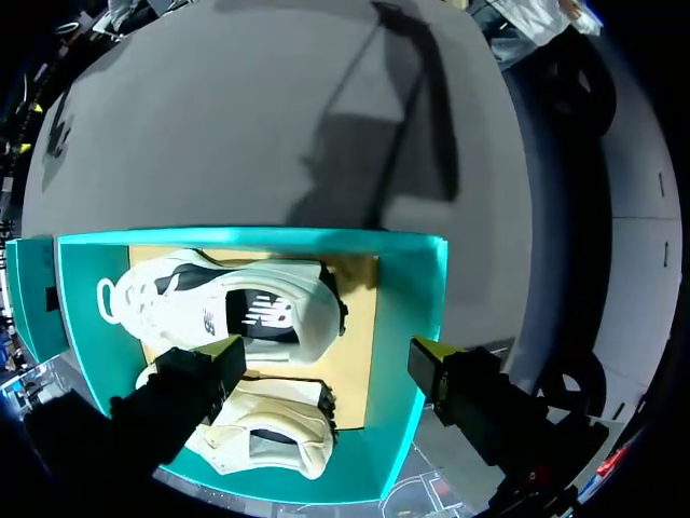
- Euclidean distance the surface at x=315, y=301 to the box at x=415, y=325 (inches): 2.9
- the surface at x=248, y=286 distance from viewpoint (inches): 6.3
- distance camera to the box at x=415, y=325 (inches): 6.0
- the surface at x=272, y=344 distance to camera (inches): 7.6
